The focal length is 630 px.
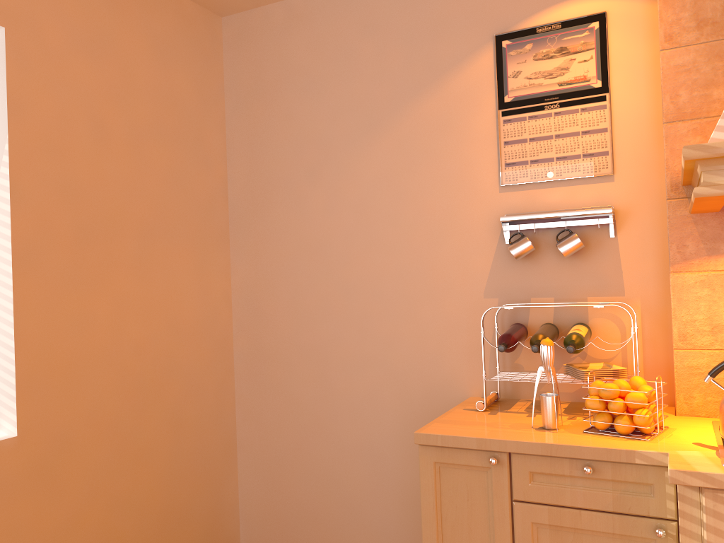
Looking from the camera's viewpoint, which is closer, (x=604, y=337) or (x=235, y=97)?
(x=604, y=337)

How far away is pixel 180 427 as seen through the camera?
9.01 feet

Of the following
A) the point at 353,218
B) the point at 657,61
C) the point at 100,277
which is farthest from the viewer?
the point at 353,218

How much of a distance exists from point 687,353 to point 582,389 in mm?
420

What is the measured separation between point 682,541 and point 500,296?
3.70 feet

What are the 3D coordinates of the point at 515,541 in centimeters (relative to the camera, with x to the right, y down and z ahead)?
(46, 81, 188)

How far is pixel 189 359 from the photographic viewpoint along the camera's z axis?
2.81 metres

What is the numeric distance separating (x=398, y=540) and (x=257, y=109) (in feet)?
6.81

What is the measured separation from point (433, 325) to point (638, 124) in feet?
3.59

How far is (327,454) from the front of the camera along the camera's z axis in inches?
112

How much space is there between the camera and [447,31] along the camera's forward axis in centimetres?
259

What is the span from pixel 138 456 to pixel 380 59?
1944 millimetres

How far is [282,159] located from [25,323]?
4.38ft

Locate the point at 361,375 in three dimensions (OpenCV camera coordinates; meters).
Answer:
(0.00, 0.46, 2.78)

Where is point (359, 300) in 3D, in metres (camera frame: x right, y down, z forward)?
(-0.01, 0.13, 2.78)

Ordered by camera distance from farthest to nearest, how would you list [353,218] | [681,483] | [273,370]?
[273,370]
[353,218]
[681,483]

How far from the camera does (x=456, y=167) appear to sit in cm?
258

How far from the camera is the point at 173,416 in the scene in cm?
271

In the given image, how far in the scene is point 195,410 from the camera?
9.30 ft

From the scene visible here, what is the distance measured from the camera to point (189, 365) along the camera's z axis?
281 cm

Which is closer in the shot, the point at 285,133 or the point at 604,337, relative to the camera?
the point at 604,337

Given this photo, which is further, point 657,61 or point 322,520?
point 322,520

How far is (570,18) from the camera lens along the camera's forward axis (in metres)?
2.37
